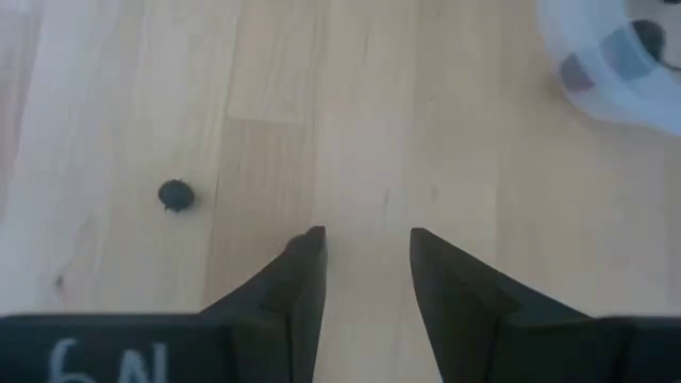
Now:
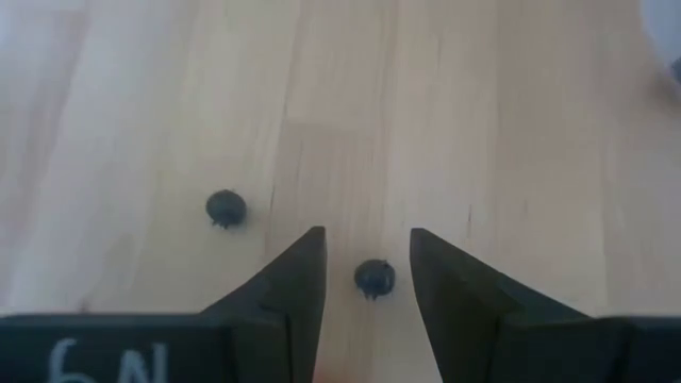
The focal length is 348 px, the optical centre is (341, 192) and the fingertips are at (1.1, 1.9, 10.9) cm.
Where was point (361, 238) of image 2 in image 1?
[293, 219]
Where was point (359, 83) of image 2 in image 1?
[292, 79]
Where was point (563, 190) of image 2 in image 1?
[465, 178]
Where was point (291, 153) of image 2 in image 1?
[232, 146]
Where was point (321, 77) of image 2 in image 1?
[259, 74]
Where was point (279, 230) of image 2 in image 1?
[223, 214]
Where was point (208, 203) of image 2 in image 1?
[159, 191]
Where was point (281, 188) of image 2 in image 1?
[224, 178]
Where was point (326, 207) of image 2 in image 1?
[263, 193]
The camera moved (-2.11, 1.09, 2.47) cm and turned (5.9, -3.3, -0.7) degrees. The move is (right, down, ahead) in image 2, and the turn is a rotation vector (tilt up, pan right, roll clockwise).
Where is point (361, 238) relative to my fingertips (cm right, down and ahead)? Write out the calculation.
Match in image 1: (293, 219)
Lens distortion: small
Corrected for the turn = (293, 219) rotated by (-5.9, 3.3, 0.7) degrees = (312, 255)
Shift in x = 312 − 361 = -49 px
Pixels from centre = 312 − 341 = -29 px
Depth = (focal length × move right − pixels from centre × move ahead) / shift = (348 × (-2.11) − (-29) × 2.47) / (-49) = (-734.28 − (-71.63)) / (-49) = -662.65 / (-49) = 13.5 cm
Right of the camera = (x − centre x) × depth / focal length = (361 − 341) × 13.5 / 348 = 0.8 cm
Down from the camera = (y − centre y) × depth / focal length = (238 − 192) × 13.5 / 348 = 1.8 cm
Offset = (right, down, depth) − fingertips = (0.8, 1.8, 13.5) − (1.1, 1.9, 10.9) = (-0.3, -0.1, 2.6) cm
Would closing now pinch that exact spot? no
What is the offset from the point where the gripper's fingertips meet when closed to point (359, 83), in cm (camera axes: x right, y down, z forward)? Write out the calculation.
Match in image 1: (292, 79)
Lens distortion: small
Corrected for the turn = (292, 79) rotated by (-5.9, 3.3, 0.7) degrees = (314, 118)
Shift in x = 314 − 359 = -45 px
Pixels from centre = 314 − 341 = -27 px
Depth = (focal length × move right − pixels from centre × move ahead) / shift = (348 × (-2.11) − (-27) × 2.47) / (-45) = (-734.28 − (-66.69)) / (-45) = -667.59 / (-45) = 14.8 cm
Right of the camera = (x − centre x) × depth / focal length = (359 − 341) × 14.8 / 348 = 0.8 cm
Down from the camera = (y − centre y) × depth / focal length = (83 − 192) × 14.8 / 348 = -4.6 cm
Offset = (right, down, depth) − fingertips = (0.8, -4.6, 14.8) − (1.1, 1.9, 10.9) = (-0.3, -6.5, 3.9) cm
Would closing now pinch that exact spot? no
